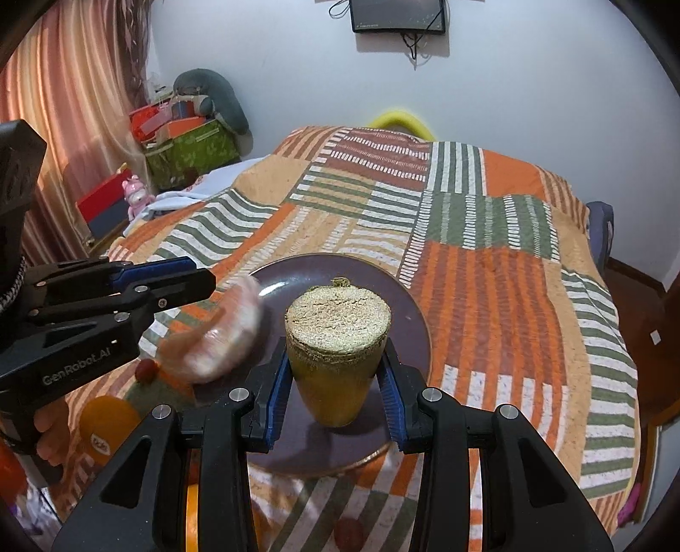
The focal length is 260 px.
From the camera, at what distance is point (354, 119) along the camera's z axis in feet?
3.67

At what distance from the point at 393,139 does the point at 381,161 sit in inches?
3.31

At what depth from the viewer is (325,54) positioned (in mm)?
902

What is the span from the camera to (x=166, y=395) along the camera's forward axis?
185mm

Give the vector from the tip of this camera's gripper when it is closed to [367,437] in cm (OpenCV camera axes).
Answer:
(2.2, 6.5, 1.9)

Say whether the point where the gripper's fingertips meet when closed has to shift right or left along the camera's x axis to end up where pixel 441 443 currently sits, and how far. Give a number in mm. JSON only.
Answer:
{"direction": "right", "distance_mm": 27}

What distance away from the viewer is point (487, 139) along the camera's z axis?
3.020 ft

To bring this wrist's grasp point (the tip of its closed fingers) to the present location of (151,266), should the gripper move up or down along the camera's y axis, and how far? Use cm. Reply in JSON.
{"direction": "up", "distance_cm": 4.5}

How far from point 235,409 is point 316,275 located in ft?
0.61

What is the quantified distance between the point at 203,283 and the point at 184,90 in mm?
1702

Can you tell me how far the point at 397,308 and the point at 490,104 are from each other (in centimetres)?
116.8

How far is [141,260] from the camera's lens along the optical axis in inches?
11.50

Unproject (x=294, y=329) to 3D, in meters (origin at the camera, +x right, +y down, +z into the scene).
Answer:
(-0.012, 0.016, 0.084)

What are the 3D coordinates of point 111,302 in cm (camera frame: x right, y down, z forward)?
(-9.6, 0.9, 8.4)

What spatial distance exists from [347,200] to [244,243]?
169mm

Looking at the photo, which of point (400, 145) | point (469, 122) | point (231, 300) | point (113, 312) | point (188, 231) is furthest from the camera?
point (469, 122)

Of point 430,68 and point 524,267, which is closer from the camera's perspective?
point 524,267

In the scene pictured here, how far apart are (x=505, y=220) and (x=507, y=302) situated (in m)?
0.15

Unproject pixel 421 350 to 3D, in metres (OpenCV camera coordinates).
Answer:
(0.065, 0.051, 0.181)

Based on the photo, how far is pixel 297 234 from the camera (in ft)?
1.12

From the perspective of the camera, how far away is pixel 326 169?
42.4 centimetres

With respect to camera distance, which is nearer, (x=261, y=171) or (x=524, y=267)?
(x=524, y=267)

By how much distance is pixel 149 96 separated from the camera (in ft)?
3.81

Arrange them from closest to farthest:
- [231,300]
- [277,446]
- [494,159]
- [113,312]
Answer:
[113,312]
[277,446]
[231,300]
[494,159]

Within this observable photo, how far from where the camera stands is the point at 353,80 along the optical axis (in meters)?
0.96

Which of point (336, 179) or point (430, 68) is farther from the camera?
point (430, 68)

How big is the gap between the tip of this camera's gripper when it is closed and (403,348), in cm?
8.1
